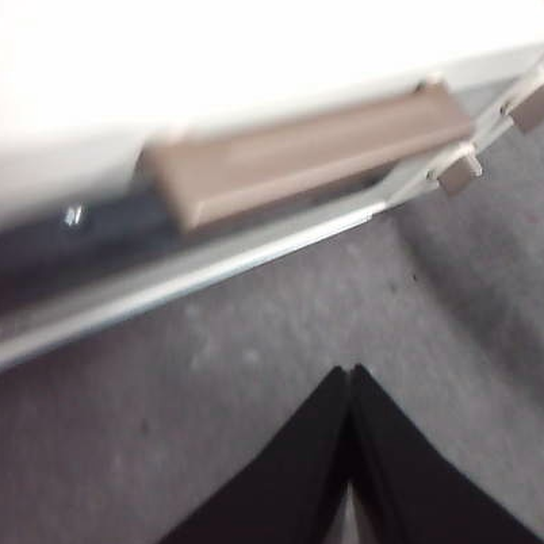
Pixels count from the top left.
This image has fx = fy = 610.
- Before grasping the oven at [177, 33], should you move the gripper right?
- No.
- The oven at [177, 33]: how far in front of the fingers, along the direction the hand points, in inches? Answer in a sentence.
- Along where the gripper points, the separation between its tips and the oven at [177, 33] is 3.4 in.
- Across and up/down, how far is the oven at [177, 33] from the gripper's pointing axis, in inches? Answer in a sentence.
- Aligning the claw with the oven at [177, 33] in the tool frame takes 2.0 in left and 2.5 in up.
